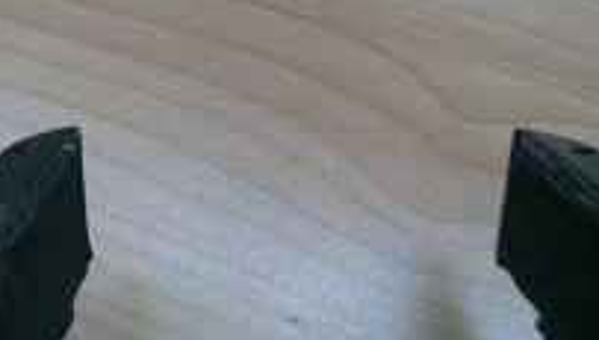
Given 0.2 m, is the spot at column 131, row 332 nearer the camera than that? Yes.
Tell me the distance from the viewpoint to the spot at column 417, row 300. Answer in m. 0.125 m.
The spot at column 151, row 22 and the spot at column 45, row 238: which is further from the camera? The spot at column 151, row 22.
